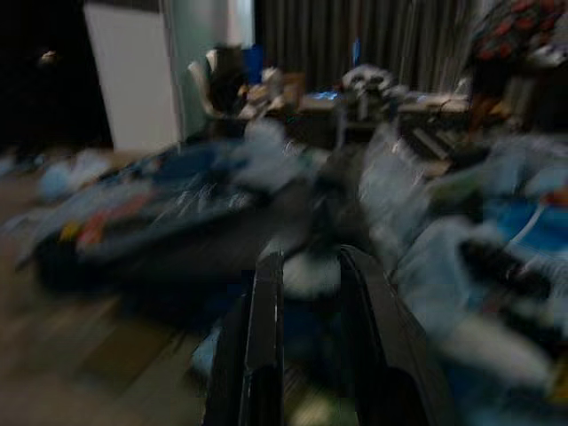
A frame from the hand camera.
The spot at pixel (181, 347) appears at a camera distance of 236 mm.
Measured point to point, the spot at pixel (181, 347) and the spot at pixel (496, 263) are 197 mm apart.
Subtracting the depth of the spot at pixel (496, 263) from that of the spot at pixel (490, 214) gives 68 mm.
